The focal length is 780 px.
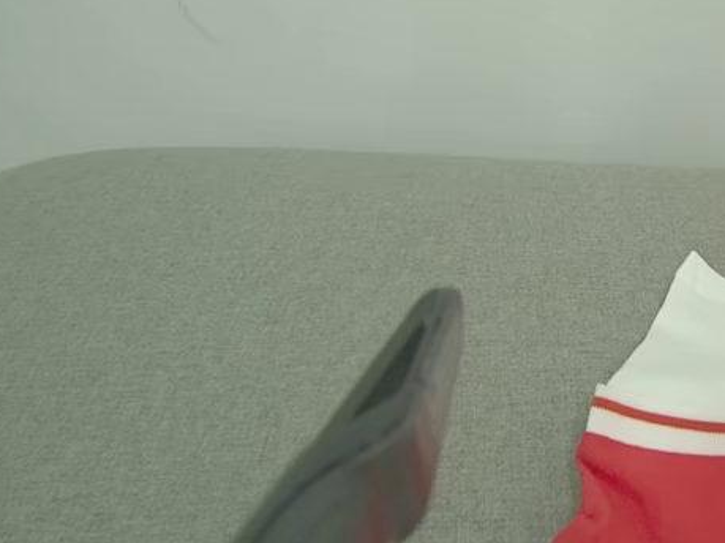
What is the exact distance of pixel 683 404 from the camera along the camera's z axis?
0.823ft

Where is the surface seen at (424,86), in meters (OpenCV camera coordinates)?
(0.045, -0.143, 0.604)

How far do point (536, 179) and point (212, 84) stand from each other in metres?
0.30

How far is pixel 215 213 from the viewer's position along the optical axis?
424 mm

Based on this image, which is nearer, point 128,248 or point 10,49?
point 128,248

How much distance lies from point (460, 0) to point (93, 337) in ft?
1.14

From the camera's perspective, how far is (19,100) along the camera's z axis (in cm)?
67.6

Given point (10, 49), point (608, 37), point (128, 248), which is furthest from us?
point (10, 49)

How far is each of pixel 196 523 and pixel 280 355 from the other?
7.5cm

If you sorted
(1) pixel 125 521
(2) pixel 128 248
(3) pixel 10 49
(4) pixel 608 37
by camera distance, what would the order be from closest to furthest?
(1) pixel 125 521, (2) pixel 128 248, (4) pixel 608 37, (3) pixel 10 49

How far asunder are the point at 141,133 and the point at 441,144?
0.762 feet

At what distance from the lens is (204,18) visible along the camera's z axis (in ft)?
1.99

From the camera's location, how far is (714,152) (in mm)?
588

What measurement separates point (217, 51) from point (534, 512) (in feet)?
1.54

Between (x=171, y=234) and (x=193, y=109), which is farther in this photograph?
(x=193, y=109)

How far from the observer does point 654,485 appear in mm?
238

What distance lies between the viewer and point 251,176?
0.46m

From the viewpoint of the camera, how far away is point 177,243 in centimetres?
40.4

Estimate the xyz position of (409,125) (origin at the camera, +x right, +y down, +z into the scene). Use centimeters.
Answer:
(3.6, -11.6, 62.7)

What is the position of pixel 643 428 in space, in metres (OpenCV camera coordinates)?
(0.092, 0.054, 0.250)

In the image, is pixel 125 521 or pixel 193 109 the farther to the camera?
pixel 193 109

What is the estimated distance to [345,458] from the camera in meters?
0.08

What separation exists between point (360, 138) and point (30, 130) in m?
0.25
